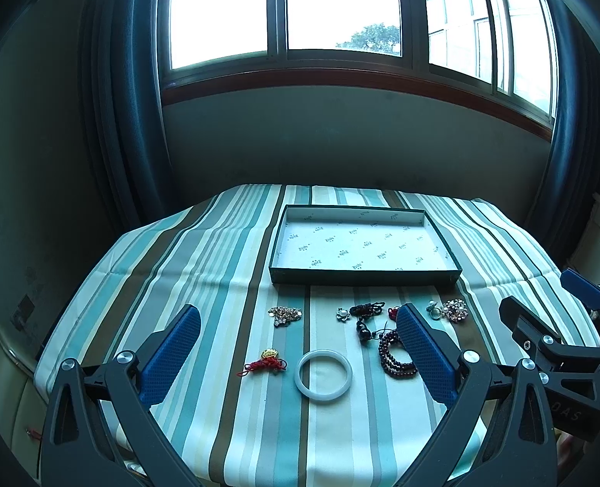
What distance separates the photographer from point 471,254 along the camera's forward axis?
1.383 ft

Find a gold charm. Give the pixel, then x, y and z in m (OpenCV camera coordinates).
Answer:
(266, 362), at (-0.040, 0.146, 0.260)

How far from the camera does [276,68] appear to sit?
2.293 feet

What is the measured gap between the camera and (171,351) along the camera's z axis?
7.9cm

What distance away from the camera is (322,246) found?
45.7cm

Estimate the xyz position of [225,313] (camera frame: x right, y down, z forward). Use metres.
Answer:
(-0.111, 0.105, 0.333)

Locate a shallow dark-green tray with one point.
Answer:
(360, 277)

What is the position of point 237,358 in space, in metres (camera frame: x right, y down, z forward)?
(-0.081, 0.149, 0.273)

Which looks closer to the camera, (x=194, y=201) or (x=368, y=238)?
(x=368, y=238)

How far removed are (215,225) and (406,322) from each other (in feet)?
1.746

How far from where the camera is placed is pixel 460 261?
0.409 metres

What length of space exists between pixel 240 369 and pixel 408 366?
21.0 cm

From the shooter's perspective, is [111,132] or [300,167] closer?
[111,132]

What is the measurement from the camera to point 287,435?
0.192 meters

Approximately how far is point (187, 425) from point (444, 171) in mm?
1147

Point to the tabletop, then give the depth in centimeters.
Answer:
[206, 285], 37.7 centimeters

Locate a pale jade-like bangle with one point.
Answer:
(323, 377)

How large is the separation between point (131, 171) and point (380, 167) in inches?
37.99

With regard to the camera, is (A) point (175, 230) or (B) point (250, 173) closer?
(A) point (175, 230)

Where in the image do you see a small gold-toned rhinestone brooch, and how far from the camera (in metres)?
(285, 314), 0.325 metres

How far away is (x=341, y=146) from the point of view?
2.813 ft

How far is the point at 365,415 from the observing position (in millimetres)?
207

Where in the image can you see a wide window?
(337, 27)
